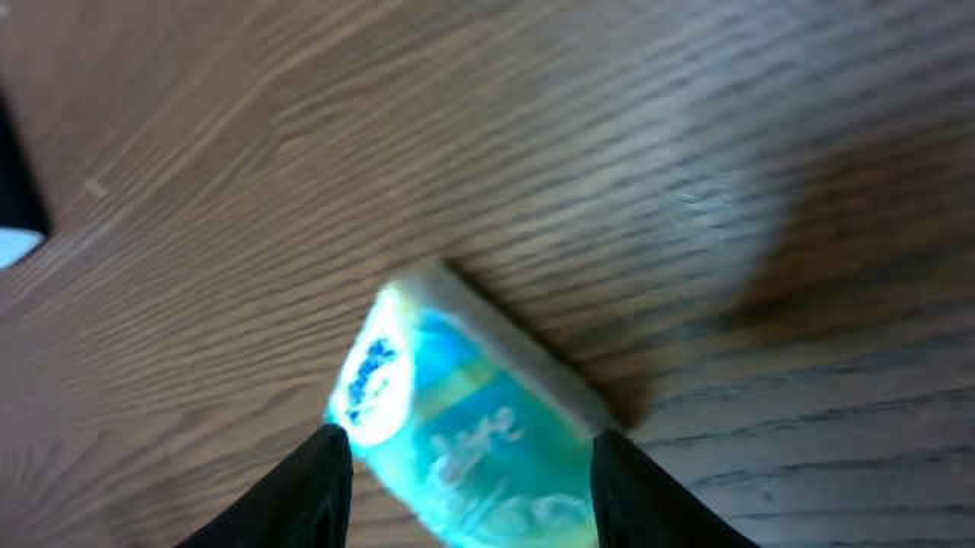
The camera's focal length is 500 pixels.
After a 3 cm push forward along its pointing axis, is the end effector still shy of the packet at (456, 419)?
Nope
